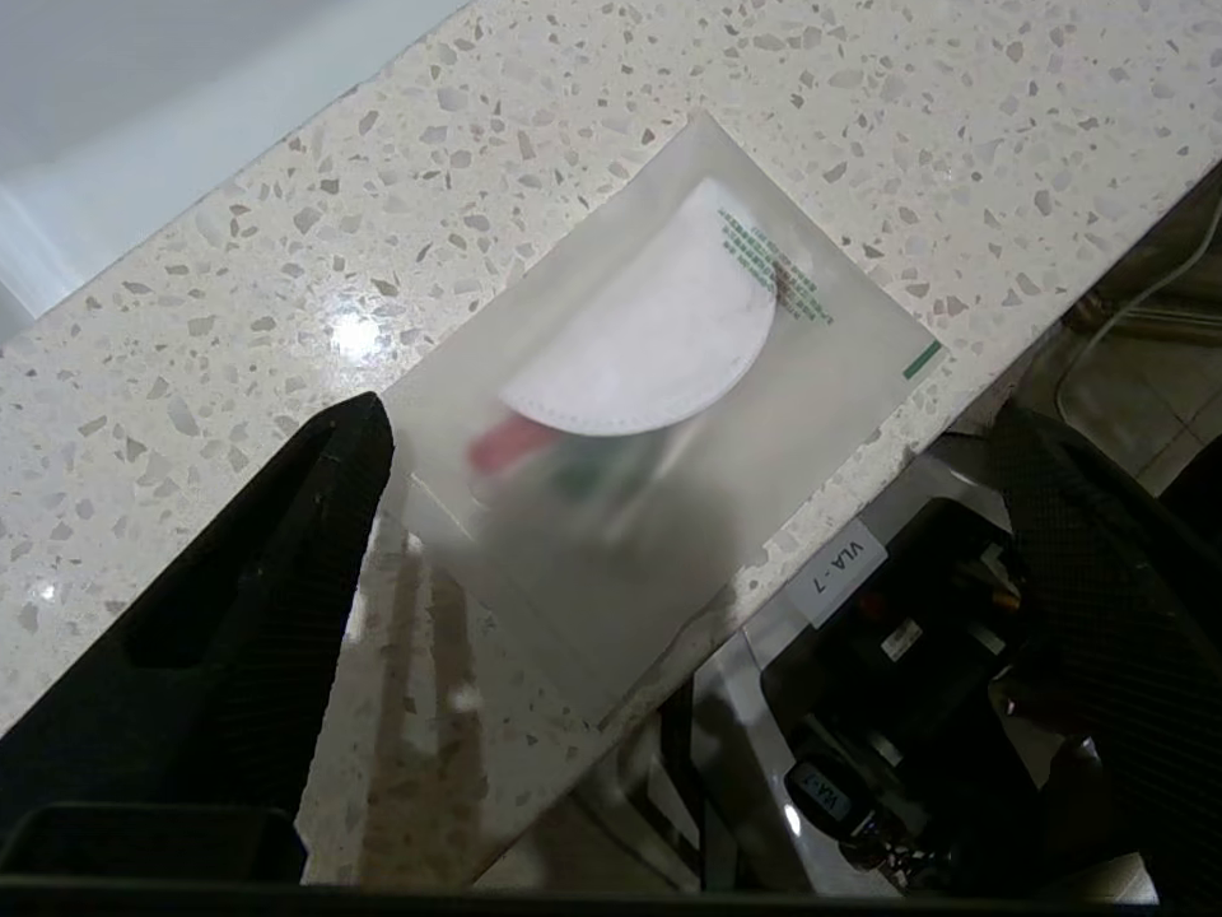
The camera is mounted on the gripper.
**Question:** how wide would u say the squarish packet is
**Answer:** 69 millimetres

**Question:** What's the depth to the squarish packet?
**Answer:** 159 millimetres

**Question:** How much length does the squarish packet have?
**Answer:** 99 millimetres

